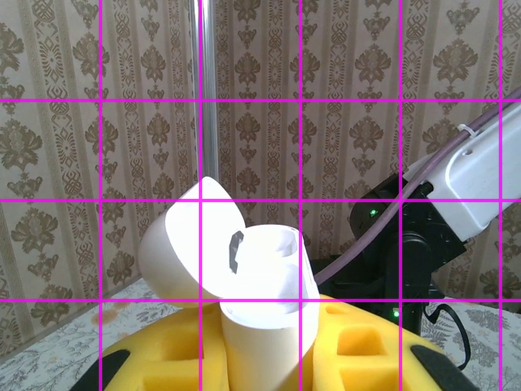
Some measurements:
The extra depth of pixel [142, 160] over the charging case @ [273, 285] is 24 inches.
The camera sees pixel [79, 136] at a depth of 21 inches.
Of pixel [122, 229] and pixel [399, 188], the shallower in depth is pixel [399, 188].
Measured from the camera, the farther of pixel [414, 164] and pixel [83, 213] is pixel [83, 213].
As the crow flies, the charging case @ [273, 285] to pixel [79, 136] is 23 inches.
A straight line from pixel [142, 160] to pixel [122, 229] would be 6 inches long.
